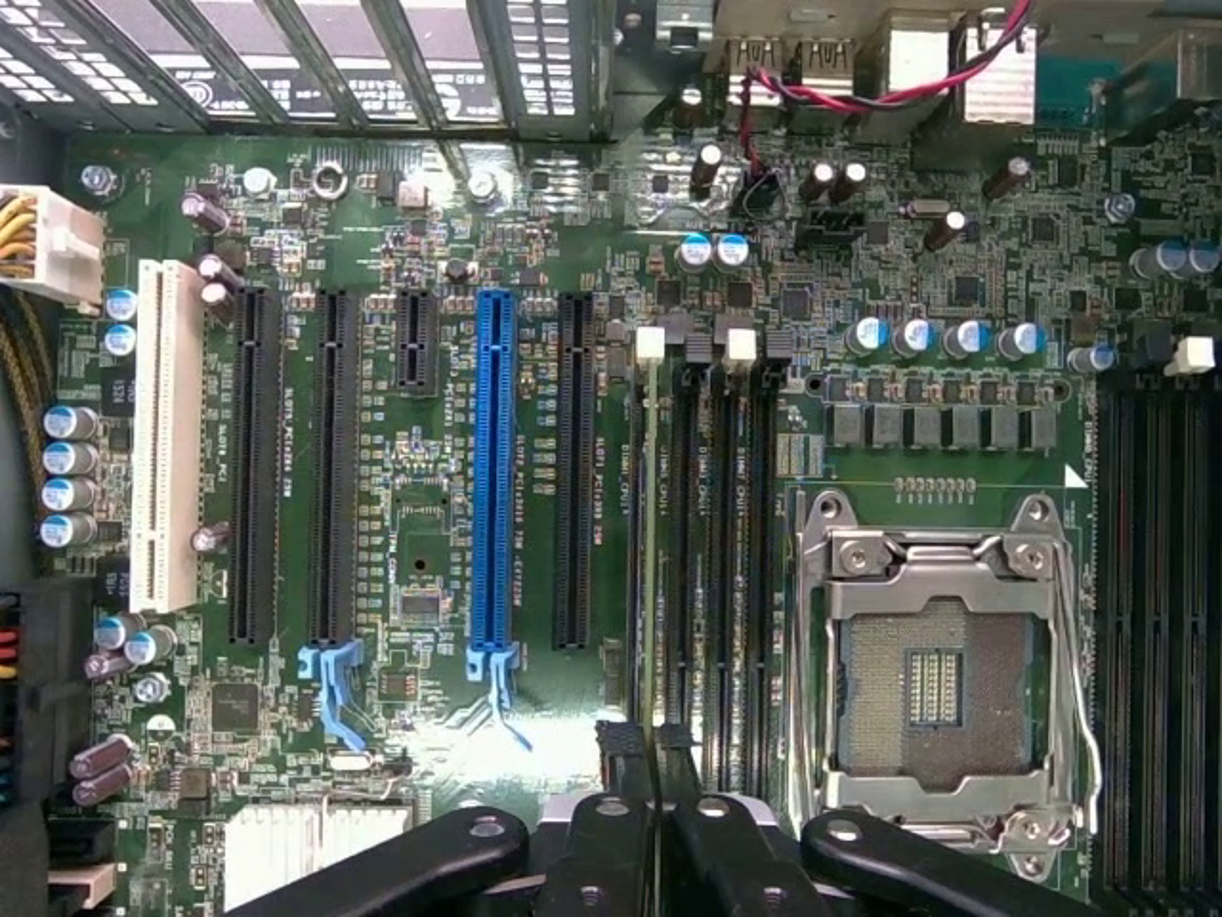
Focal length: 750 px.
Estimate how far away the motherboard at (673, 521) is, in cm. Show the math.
True size ≈ 27.2 cm
Opposite edges: (60, 528), (1096, 517)
Apparent size = √((1096 - 60)² + (528 - 517)²) = 1036 px
Depth = focal length × true size / apparent size = 750 × 27.2 / 1036 = 19.7 cm
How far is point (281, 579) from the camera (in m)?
0.20
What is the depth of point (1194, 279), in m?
0.20
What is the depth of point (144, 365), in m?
0.18
